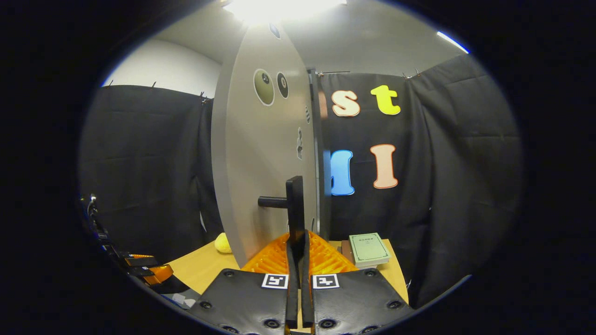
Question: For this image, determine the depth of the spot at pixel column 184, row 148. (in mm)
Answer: About 868 mm from the camera.

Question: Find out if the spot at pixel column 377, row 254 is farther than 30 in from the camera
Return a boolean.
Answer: False

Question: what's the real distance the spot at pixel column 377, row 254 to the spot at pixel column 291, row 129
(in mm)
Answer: That's roughly 654 mm.

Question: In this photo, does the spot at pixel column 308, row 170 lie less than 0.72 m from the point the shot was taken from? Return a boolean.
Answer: True

